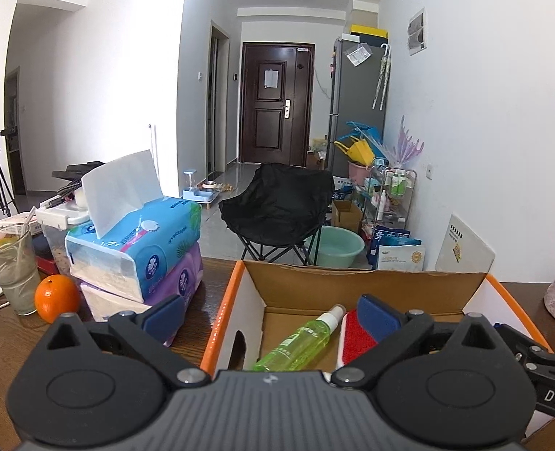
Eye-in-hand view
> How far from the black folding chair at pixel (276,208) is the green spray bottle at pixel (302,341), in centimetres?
about 133.4 centimetres
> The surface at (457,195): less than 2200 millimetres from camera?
yes
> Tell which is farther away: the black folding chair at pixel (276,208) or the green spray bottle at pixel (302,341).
the black folding chair
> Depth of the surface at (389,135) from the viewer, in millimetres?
about 2356 millimetres
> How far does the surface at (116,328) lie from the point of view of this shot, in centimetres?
about 7.5 centimetres
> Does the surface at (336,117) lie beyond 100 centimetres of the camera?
yes
